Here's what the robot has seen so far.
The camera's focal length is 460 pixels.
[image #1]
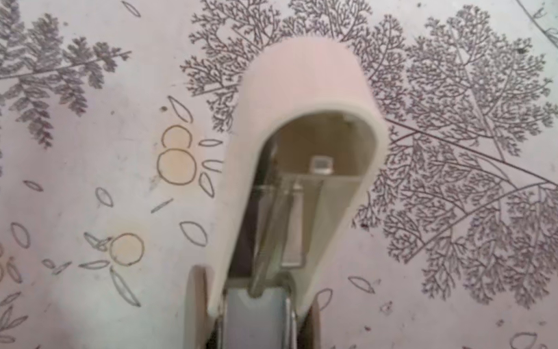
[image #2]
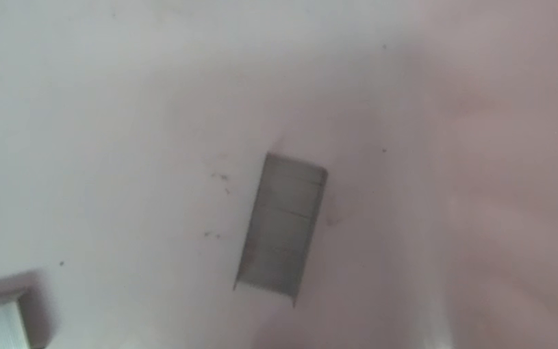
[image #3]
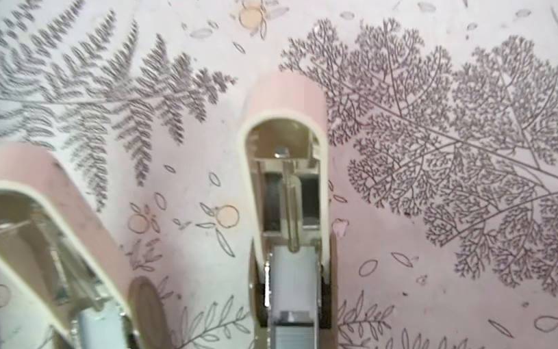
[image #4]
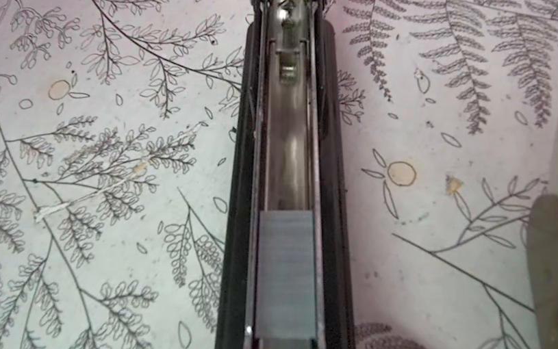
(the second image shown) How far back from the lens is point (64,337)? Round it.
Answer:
4 in
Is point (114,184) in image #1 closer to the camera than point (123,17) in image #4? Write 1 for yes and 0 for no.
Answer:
1
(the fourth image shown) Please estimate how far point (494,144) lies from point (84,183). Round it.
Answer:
5 in
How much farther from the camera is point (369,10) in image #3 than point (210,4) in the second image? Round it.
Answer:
4 in
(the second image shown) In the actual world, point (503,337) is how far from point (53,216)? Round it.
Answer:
4 in
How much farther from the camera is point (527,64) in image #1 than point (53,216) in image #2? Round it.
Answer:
2 in
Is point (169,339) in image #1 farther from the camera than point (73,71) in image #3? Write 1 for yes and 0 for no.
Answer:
0
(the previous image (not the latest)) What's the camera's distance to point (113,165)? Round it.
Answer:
7 in
